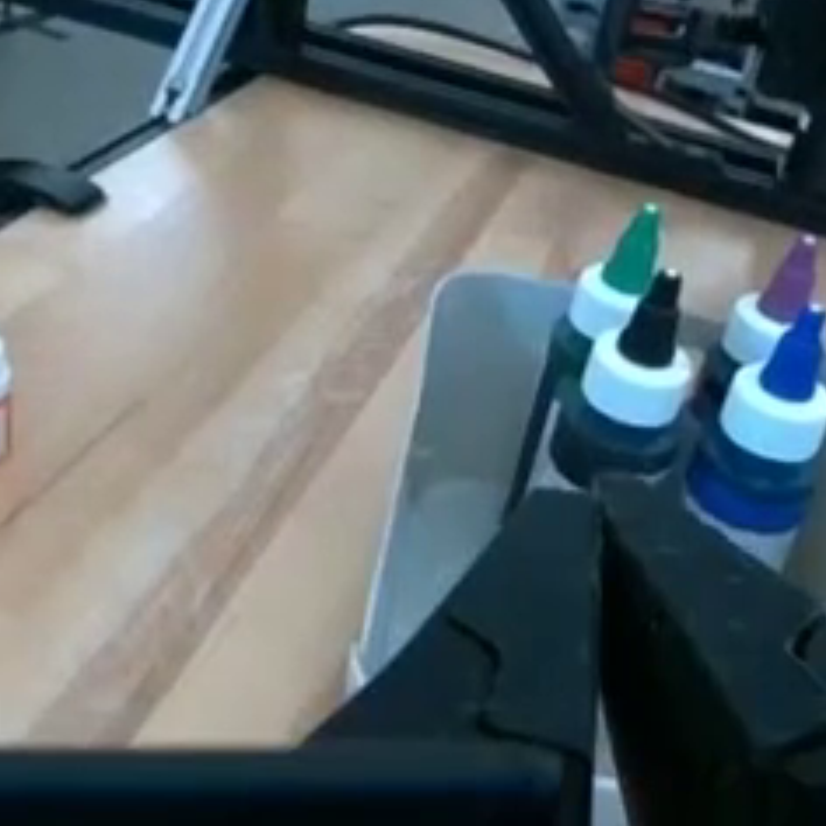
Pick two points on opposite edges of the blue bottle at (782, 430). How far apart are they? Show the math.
Actual size ≈ 2.7 cm
Edge pixels: (727, 403), (821, 450)
Apparent size = √((821 - 727)² + (450 - 403)²) = 105 px
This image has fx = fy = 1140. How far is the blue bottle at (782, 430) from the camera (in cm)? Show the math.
Depth = focal length · actual size / apparent size = 1140 · 2.7 / 105 = 29.3 cm
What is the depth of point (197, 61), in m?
0.639
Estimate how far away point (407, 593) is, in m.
0.340
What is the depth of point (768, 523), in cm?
30.2
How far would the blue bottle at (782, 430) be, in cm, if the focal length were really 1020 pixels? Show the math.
Depth = focal length · actual size / apparent size = 1020 · 2.7 / 105 = 26.2 cm
